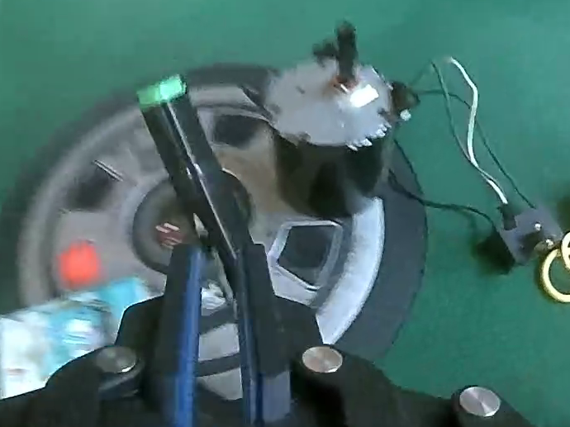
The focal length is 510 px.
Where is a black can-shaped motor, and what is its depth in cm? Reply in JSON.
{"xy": [333, 111], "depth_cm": 22.4}
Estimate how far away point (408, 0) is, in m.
0.35
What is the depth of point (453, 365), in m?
0.19
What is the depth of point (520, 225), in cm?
21.6
